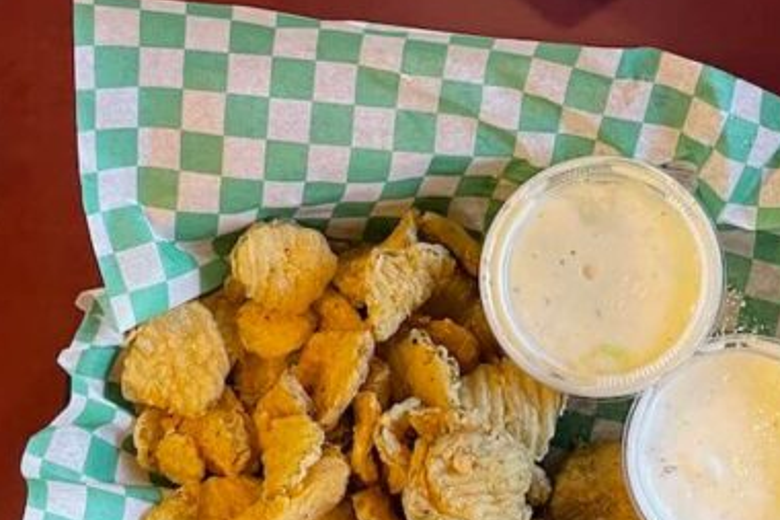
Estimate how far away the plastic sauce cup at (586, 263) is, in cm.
50.2
